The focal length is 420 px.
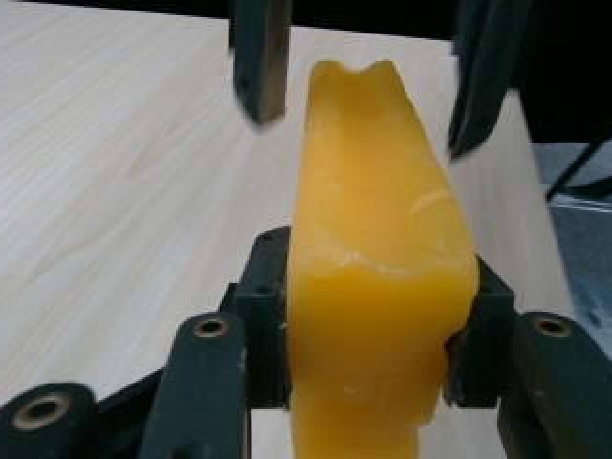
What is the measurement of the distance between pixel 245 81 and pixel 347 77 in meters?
0.038

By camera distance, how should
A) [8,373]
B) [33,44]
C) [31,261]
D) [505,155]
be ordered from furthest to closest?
1. [33,44]
2. [505,155]
3. [31,261]
4. [8,373]

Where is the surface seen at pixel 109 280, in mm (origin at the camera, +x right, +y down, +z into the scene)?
(-96, 25, 207)

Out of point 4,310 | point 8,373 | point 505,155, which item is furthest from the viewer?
point 505,155

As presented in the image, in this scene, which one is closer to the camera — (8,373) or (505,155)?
(8,373)

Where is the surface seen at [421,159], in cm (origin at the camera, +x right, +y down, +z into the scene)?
(2.6, -1.5, 9.0)

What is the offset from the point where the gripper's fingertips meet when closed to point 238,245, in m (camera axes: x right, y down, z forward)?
(-0.050, 0.001, 0.111)

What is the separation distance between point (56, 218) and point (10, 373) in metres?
0.094

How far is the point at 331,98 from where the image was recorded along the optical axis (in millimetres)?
116

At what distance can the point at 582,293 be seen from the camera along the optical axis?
8.67 inches

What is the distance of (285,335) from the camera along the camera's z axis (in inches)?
2.85

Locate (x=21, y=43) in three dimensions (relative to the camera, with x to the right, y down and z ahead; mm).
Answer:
(-276, -182, 412)

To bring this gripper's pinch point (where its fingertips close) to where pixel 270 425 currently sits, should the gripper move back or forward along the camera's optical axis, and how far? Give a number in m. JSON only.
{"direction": "forward", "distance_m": 0.045}

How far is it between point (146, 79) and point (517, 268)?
325 mm

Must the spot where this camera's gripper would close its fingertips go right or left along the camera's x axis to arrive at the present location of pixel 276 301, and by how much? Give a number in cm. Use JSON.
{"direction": "left", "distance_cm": 1.9}

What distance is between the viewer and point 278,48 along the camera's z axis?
11.8cm

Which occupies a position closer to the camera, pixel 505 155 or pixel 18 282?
pixel 18 282

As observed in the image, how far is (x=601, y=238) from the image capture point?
105.0 centimetres

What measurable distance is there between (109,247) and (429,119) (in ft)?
0.787

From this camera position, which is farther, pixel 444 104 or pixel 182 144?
pixel 444 104

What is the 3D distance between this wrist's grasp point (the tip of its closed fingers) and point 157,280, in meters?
0.130

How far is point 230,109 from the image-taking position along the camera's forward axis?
326 mm

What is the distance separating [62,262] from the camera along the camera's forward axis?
21.5 cm

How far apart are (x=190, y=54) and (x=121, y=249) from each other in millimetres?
252

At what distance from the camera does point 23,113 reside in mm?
319

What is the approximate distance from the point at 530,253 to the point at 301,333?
0.195 m

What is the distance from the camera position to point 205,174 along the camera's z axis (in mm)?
267
